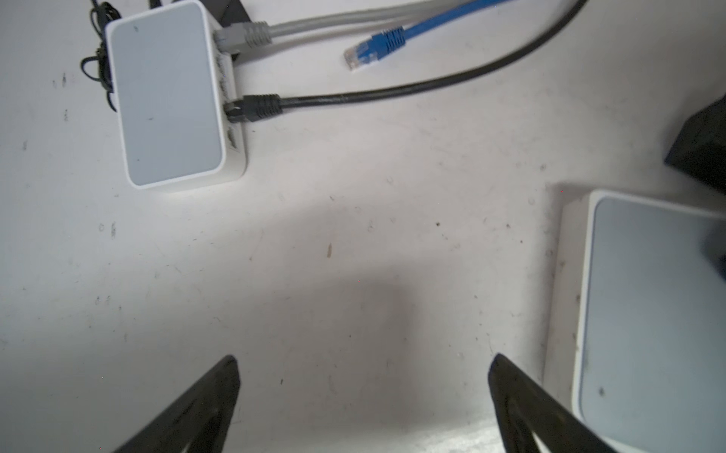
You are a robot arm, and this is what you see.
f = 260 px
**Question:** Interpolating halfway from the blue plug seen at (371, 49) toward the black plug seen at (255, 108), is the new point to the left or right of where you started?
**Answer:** Left

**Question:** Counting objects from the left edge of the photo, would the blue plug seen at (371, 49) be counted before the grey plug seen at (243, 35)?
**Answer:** No

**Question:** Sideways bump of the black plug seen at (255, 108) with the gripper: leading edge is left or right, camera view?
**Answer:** Left

